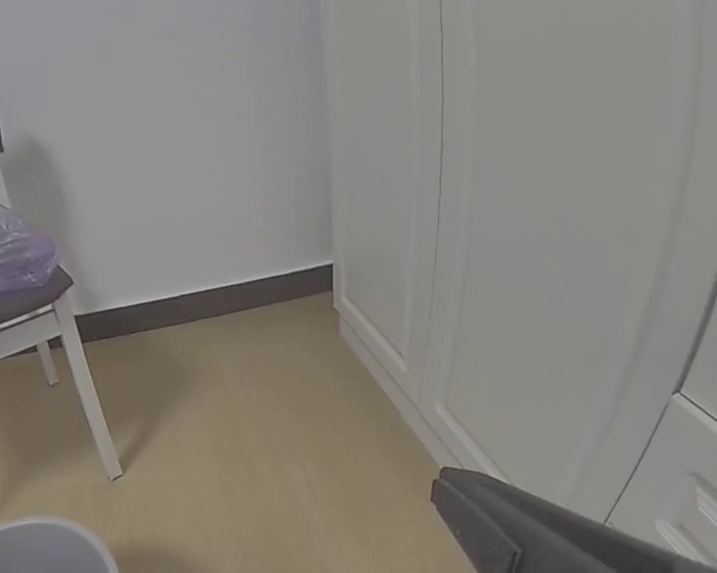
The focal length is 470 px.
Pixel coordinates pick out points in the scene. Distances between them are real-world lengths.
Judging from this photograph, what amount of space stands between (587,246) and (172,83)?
0.924 metres

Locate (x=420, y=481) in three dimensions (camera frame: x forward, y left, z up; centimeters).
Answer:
(87.3, -12.4, -35.6)

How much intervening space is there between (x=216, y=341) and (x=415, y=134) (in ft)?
2.517

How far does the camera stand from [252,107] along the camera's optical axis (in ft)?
3.603

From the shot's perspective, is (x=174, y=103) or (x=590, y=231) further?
(x=174, y=103)

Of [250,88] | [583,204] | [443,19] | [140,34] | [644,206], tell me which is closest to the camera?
[644,206]

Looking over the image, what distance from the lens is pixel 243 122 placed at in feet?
3.628

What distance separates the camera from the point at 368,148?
2.847 feet

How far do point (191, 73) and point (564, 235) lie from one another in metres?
0.883

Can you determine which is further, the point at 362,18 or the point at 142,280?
the point at 142,280

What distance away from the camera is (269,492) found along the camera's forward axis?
32.32 inches

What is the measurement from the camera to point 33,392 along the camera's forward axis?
960 mm

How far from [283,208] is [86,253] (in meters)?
0.536

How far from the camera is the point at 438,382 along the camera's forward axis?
82.5 centimetres

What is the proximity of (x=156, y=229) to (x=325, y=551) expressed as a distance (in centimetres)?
83.6

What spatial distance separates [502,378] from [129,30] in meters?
1.004

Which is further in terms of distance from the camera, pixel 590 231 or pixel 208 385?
pixel 208 385

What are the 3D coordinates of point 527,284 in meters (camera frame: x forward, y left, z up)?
(0.592, -0.207, 0.000)

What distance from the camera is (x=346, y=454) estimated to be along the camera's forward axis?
91.7cm

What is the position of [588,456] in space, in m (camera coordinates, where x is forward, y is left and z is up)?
(0.540, -0.272, -0.193)

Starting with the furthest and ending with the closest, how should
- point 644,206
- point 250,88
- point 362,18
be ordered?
point 250,88, point 362,18, point 644,206

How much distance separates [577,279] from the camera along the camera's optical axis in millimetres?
516

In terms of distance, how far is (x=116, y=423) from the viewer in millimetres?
919
